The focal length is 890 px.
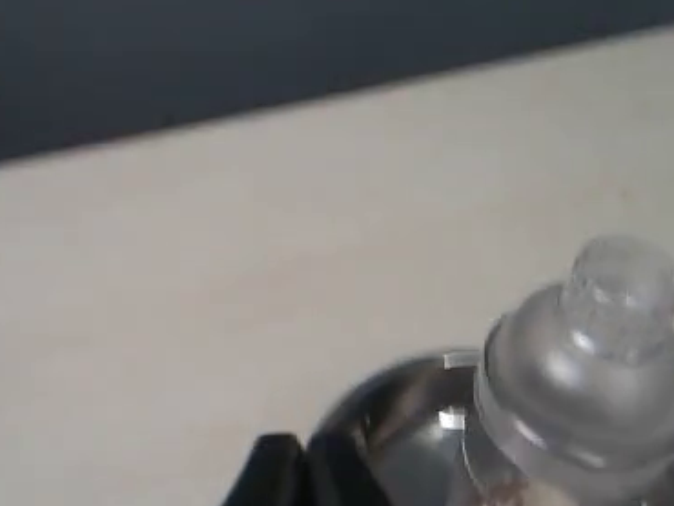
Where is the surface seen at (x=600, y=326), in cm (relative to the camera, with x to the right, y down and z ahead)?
(10.3, 2.9, 35.8)

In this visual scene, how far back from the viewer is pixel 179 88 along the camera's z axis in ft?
3.369

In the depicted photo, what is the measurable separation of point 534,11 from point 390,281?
587 millimetres

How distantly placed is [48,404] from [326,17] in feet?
2.026

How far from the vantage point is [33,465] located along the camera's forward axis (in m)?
0.528

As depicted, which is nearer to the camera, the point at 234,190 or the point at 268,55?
the point at 234,190

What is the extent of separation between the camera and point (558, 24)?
3.758 ft

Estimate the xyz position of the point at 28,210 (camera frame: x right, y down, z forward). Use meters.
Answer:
(-0.239, -0.033, 0.686)

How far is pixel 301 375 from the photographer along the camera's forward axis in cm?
59.5

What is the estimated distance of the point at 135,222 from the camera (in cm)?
68.7

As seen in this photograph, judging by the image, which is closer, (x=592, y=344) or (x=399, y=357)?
(x=592, y=344)

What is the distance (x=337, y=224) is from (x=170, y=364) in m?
0.187

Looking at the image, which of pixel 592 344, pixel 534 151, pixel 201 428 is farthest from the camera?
pixel 534 151

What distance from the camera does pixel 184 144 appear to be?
76.5cm

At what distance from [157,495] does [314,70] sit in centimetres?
66.1

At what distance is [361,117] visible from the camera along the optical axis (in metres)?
0.814

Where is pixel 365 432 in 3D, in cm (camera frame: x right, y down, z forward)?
(1.7, 10.7, 53.4)

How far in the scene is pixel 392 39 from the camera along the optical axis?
3.530 feet

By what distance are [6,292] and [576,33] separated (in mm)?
823

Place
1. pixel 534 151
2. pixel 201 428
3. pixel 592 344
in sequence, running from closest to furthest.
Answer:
pixel 592 344
pixel 201 428
pixel 534 151

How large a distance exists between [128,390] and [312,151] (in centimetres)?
28.9

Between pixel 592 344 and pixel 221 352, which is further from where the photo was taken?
pixel 221 352

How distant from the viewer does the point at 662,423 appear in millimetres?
369
